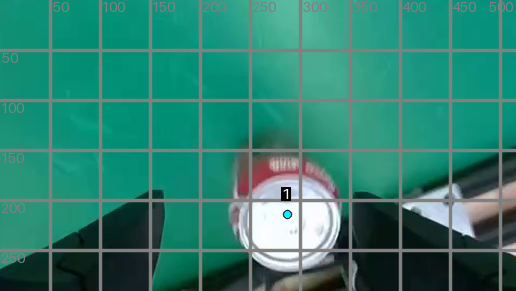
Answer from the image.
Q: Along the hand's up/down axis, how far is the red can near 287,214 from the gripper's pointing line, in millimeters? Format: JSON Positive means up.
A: {"up_mm": -46}
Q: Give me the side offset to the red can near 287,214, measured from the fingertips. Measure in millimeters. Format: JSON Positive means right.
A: {"right_mm": 23}
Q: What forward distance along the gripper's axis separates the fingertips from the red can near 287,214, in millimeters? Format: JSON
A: {"value_mm": 68}
